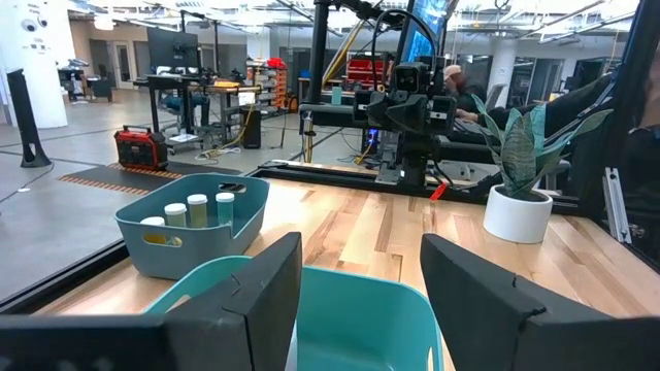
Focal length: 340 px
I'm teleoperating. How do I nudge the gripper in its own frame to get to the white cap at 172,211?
Left by 19.8 centimeters, down by 10.3 centimeters and forward by 25.9 centimeters
